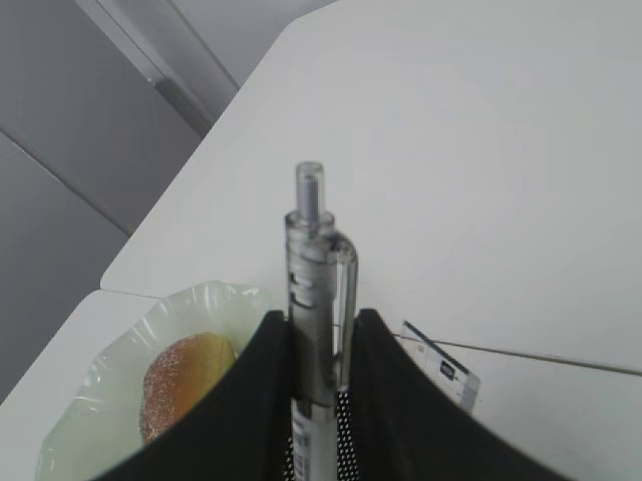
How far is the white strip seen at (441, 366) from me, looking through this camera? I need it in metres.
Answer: 0.295 m
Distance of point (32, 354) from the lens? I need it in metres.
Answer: 0.982 m
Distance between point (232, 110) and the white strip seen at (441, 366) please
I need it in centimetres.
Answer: 62.1 cm
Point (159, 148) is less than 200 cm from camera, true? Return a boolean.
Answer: True
